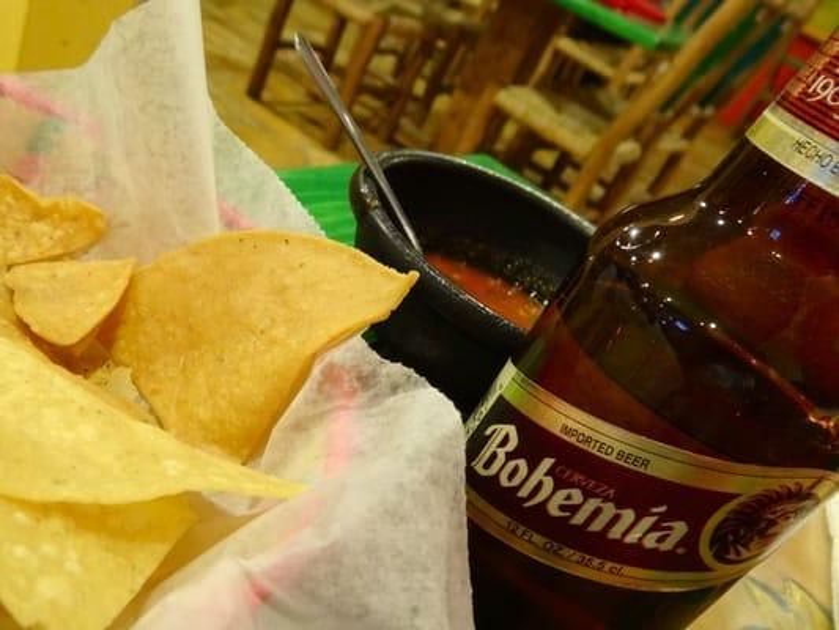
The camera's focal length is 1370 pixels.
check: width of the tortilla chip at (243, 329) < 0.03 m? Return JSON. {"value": false}
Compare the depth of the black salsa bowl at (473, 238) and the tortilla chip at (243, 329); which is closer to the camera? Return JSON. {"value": "tortilla chip"}
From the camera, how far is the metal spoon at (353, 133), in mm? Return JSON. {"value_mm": 460}
